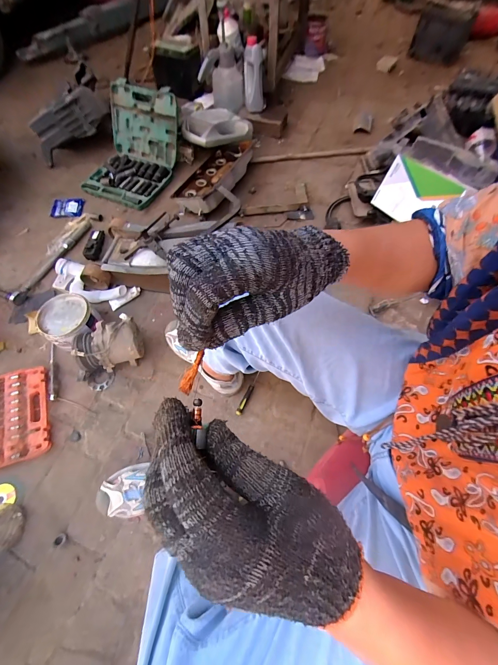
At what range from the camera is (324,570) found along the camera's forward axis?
146mm

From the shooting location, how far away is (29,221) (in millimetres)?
1172

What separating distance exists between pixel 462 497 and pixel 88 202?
144.9cm

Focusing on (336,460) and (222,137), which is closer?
(336,460)

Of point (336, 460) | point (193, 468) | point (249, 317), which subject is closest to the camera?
point (193, 468)

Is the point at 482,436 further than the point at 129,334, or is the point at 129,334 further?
the point at 129,334

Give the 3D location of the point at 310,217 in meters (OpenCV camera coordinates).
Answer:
(0.240, -0.444, 1.126)

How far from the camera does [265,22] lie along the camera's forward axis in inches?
67.39

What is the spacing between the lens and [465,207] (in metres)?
0.296

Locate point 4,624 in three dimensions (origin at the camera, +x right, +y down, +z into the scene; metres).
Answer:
(-0.523, 0.624, 0.620)

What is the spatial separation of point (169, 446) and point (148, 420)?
70.8 centimetres

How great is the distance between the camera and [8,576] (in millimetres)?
657

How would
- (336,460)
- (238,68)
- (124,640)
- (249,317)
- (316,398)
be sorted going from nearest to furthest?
(249,317)
(316,398)
(336,460)
(124,640)
(238,68)

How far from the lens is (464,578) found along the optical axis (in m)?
0.231

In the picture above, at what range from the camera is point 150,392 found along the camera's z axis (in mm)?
844

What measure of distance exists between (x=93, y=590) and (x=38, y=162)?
5.362 feet

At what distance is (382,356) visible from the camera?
0.404m

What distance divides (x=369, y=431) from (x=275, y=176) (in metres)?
1.144

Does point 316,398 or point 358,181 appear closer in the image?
point 316,398

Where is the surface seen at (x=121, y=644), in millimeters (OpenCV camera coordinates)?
(-262, 642, 598)

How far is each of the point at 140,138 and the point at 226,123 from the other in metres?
0.382

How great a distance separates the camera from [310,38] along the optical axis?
1762 millimetres

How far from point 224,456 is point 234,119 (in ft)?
4.956
